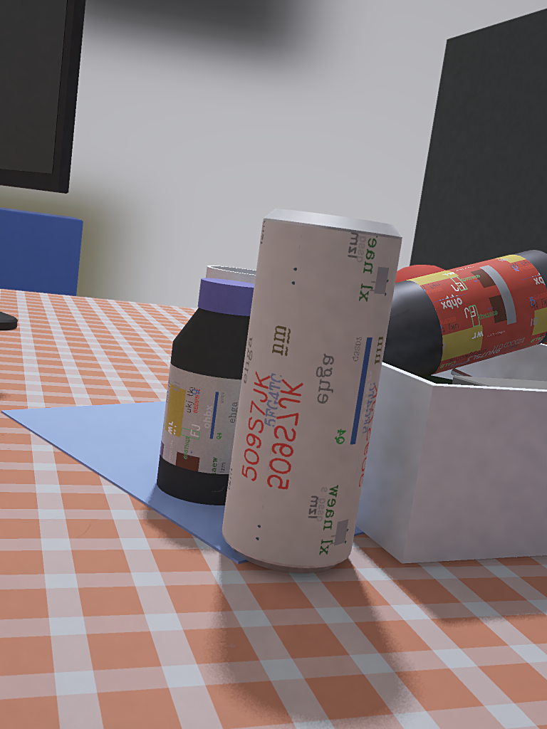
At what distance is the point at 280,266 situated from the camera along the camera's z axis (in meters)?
0.28

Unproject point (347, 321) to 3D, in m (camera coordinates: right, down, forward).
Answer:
(0.026, -0.015, 0.277)

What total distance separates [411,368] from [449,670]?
213 millimetres

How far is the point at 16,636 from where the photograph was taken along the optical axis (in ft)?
0.75

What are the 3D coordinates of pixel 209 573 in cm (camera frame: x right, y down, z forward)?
(-2.4, 7.7, 28.9)

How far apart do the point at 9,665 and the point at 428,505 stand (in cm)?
17.2

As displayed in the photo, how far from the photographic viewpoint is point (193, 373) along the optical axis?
347 mm

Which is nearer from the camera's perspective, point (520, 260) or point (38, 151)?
point (520, 260)

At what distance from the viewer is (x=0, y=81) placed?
581mm

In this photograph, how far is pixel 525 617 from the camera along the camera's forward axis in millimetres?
288

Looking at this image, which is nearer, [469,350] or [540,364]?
[469,350]

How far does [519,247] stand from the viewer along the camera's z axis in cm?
449.0

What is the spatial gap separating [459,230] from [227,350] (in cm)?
494.3

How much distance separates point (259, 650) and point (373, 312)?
121mm

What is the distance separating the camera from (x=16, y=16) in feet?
1.84

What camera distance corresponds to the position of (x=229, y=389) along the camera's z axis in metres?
0.35
